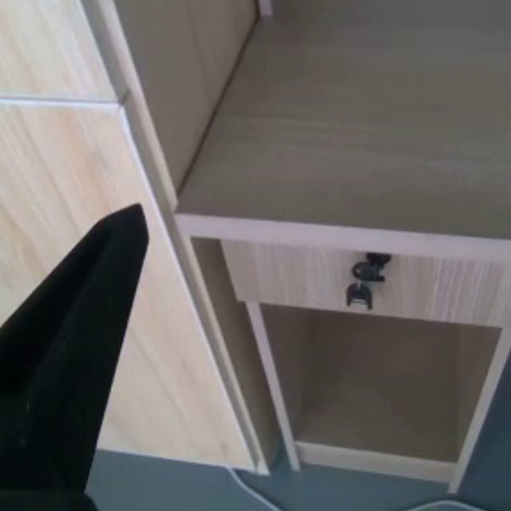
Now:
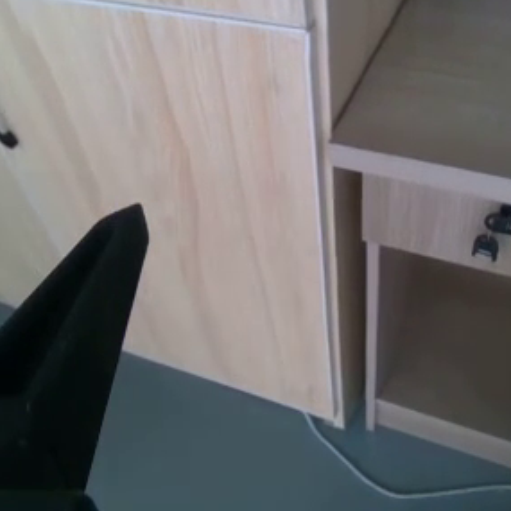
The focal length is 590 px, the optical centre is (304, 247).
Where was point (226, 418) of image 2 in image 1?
[145, 487]
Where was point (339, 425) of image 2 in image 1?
[264, 472]
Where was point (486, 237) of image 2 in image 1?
[357, 286]
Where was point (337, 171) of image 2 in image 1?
[195, 240]
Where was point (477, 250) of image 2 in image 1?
[351, 298]
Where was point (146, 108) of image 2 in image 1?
out of view
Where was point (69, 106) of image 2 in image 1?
out of view
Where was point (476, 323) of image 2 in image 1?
[385, 343]
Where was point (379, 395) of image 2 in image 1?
[297, 438]
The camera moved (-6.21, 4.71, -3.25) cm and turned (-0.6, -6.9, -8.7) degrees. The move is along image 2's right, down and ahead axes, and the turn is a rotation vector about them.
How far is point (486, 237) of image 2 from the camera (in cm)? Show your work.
Same point in image 1: (357, 286)
Lens distortion: small
With the camera's turn undone = (357, 286) rotated by (0.6, 6.9, 8.7) degrees = (423, 294)
Parallax in x = 423 - 486 = -63 px
Pixels from centre = 423 - 304 = 119 px
Depth = (focal length * move right - pixels from centre * move ahead) / parallax = (590 * (-6.21) - 119 * (-3.25)) / (-63) = (-3663.9 - (-386.75)) / (-63) = -3277.15 / (-63) = 52.0 cm
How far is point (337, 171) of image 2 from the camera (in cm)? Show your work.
Same point in image 1: (195, 240)
Lens distortion: small
With the camera's turn undone = (195, 240) rotated by (0.6, 6.9, 8.7) degrees = (270, 223)
Parallax in x = 270 - 337 = -67 px
Pixels from centre = 270 - 304 = -34 px
Depth = (focal length * move right - pixels from centre * move ahead) / parallax = (590 * (-6.21) - (-34) * (-3.25)) / (-67) = (-3663.9 - 110.5) / (-67) = -3774.4 / (-67) = 56.3 cm
